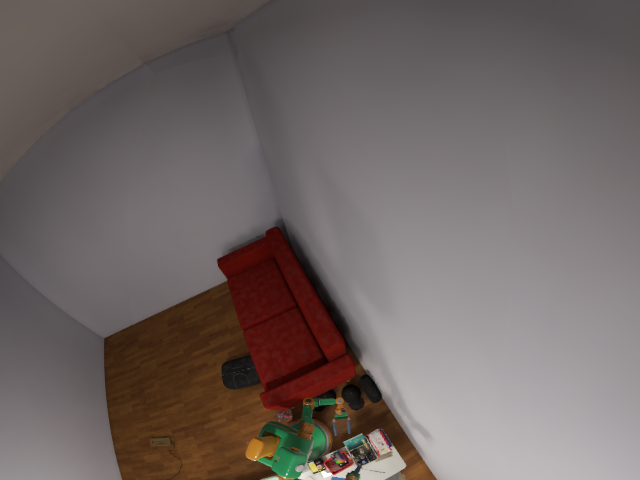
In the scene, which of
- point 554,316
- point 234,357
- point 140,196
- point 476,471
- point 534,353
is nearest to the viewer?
point 554,316

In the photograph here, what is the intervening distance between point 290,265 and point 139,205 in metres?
1.48

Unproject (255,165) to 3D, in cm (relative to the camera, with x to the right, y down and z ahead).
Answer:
(-58.6, -67.7, 211.7)

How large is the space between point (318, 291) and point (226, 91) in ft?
6.83

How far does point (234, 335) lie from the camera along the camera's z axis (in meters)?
2.41

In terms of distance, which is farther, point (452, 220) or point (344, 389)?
point (344, 389)

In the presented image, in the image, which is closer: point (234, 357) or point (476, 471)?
point (476, 471)

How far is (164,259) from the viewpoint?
7.407 feet

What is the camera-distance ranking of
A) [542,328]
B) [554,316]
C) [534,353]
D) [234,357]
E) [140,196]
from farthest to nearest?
1. [234,357]
2. [140,196]
3. [534,353]
4. [542,328]
5. [554,316]

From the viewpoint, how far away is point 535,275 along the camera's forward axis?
0.25 metres

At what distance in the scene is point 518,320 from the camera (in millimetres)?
295

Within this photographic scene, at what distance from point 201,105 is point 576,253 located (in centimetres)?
209.9

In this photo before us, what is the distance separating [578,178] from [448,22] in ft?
0.78

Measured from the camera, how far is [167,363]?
2209 millimetres

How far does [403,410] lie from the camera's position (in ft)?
4.25

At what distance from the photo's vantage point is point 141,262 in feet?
6.97

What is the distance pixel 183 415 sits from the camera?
5.938 ft

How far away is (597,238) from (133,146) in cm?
231.0

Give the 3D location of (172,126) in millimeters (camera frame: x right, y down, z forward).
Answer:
(-1140, -877, 1527)

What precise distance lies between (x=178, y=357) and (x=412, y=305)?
8.923 feet

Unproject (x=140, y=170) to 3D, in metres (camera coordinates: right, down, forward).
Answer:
(-1.478, -0.572, 1.598)

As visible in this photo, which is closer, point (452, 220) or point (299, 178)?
point (452, 220)

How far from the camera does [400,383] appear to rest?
1104 millimetres
